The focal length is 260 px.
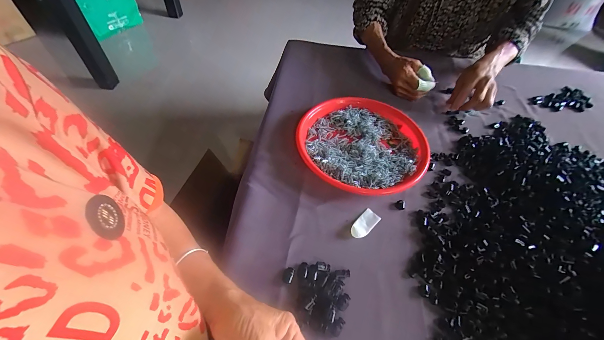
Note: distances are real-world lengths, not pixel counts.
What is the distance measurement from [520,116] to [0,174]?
781 mm

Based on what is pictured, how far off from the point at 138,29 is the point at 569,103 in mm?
2168

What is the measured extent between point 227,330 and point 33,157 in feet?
0.73

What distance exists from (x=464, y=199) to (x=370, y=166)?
16.0cm

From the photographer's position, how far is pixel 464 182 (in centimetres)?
45.9

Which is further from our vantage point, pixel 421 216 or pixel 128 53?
pixel 128 53

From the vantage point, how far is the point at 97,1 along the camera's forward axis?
4.944ft

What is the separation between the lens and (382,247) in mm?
387

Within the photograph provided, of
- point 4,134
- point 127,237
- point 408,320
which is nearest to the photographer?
point 4,134

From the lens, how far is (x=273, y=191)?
0.44m

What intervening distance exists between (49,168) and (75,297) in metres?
0.09

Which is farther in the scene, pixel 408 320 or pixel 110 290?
pixel 408 320

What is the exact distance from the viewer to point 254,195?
0.43 meters

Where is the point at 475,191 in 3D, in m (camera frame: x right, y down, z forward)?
(0.293, 0.036, 0.445)

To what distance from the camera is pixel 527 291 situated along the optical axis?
1.079 feet

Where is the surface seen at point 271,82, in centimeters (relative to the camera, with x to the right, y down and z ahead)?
(-9.7, -28.0, 83.7)

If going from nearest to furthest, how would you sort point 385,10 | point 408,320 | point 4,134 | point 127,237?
point 4,134 → point 127,237 → point 408,320 → point 385,10

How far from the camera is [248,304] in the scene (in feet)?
0.91

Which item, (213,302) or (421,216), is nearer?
(213,302)

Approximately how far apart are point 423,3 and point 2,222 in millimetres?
815

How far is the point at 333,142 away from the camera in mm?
503

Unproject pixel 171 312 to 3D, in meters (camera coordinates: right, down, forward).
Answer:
(-0.120, 0.130, 0.238)

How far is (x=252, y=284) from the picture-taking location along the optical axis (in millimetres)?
349
